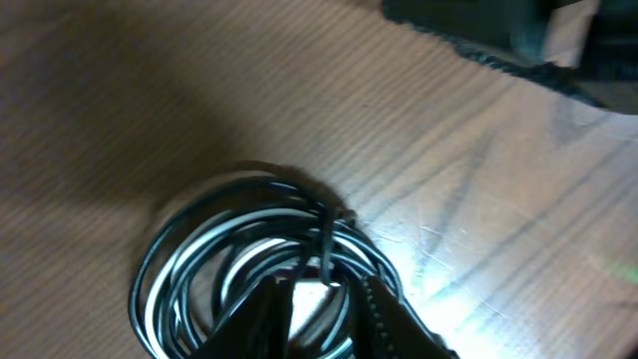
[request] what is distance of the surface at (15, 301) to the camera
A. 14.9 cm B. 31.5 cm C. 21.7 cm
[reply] A
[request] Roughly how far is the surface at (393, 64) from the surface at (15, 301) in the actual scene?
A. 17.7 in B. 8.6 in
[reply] B
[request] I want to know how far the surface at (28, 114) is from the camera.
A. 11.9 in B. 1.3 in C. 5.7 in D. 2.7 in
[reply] C
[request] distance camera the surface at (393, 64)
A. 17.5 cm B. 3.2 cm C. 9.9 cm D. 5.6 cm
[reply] A
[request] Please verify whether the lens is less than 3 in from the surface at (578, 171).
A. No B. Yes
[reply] A
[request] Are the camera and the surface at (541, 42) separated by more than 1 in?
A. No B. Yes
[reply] B
